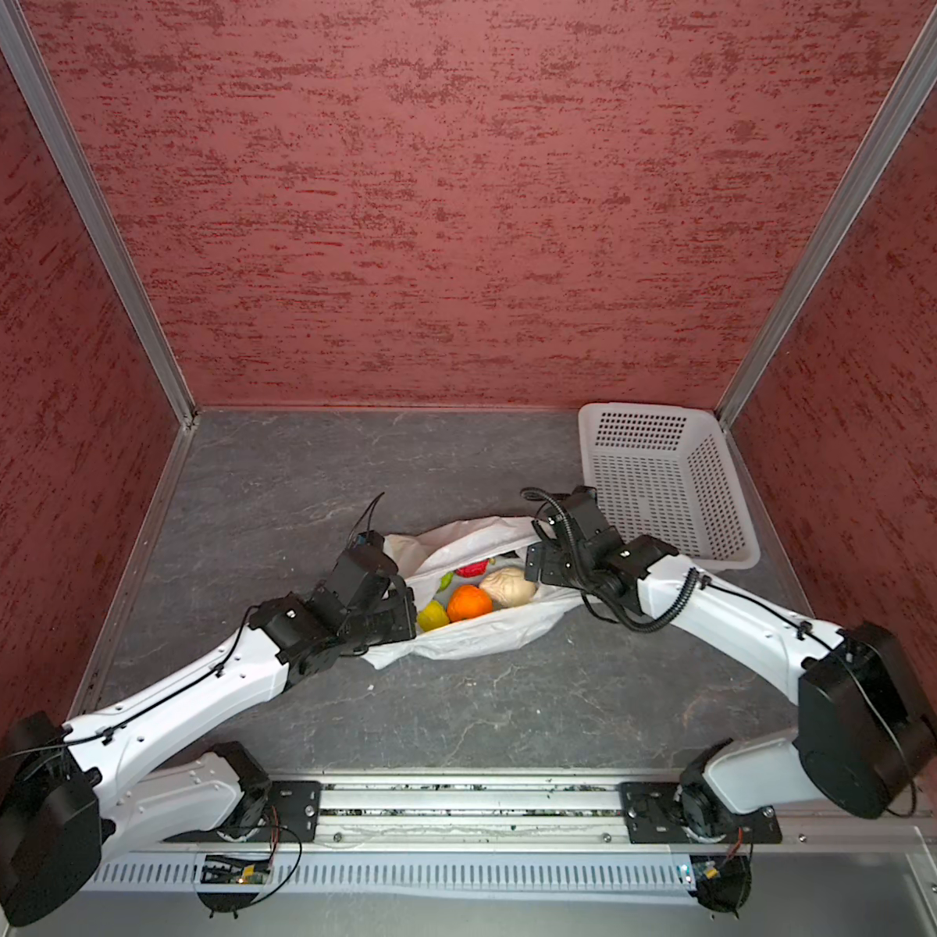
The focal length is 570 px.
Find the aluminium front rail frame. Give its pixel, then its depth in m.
(557, 838), 0.746 m
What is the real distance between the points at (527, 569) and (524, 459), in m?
0.377
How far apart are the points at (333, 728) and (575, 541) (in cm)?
45.5
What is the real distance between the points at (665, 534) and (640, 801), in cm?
45.5
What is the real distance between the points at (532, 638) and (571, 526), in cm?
27.3
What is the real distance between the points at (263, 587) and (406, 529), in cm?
27.0
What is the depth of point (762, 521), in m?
1.131
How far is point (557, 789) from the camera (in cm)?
78.4
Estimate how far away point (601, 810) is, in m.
0.768
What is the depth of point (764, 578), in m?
0.999
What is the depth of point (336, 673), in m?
0.878
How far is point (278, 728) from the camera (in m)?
0.825
